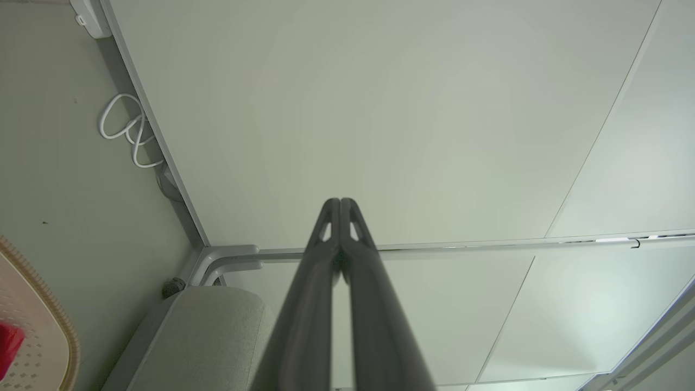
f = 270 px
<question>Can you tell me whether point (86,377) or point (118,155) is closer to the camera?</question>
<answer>point (86,377)</answer>
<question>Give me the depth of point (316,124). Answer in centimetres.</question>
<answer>67.9</answer>
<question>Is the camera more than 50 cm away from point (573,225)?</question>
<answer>yes</answer>
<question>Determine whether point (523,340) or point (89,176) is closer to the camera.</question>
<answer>point (89,176)</answer>
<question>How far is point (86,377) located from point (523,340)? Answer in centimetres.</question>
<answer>162.6</answer>
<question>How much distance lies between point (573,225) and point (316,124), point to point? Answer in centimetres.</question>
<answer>91.9</answer>
